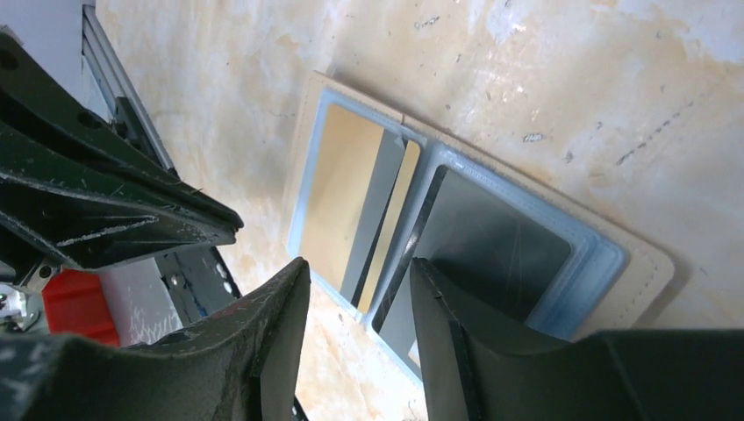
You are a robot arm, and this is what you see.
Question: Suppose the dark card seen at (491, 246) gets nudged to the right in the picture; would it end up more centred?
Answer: no

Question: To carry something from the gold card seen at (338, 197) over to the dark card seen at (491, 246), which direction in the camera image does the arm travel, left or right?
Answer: right

